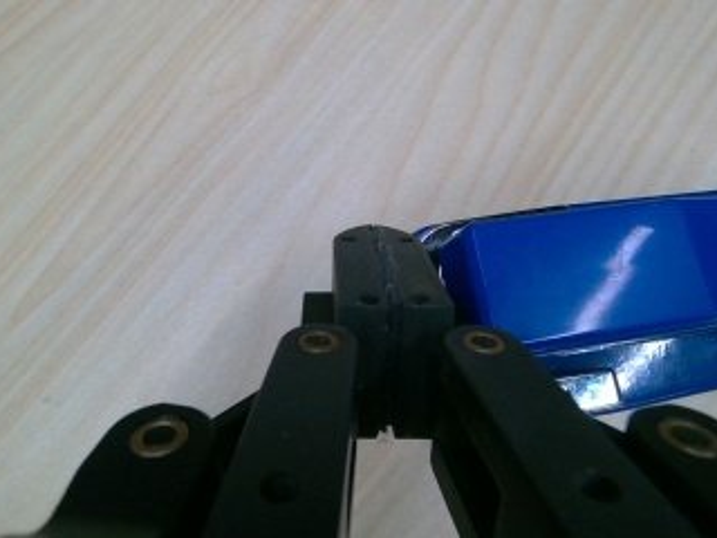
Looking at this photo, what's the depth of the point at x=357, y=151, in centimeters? 15.6
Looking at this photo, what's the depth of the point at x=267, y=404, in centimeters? 6.2
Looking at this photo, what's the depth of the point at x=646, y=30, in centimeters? 16.8
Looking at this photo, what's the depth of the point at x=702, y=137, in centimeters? 15.8
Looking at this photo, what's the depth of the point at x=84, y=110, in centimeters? 15.9
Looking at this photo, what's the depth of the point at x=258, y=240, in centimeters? 14.8
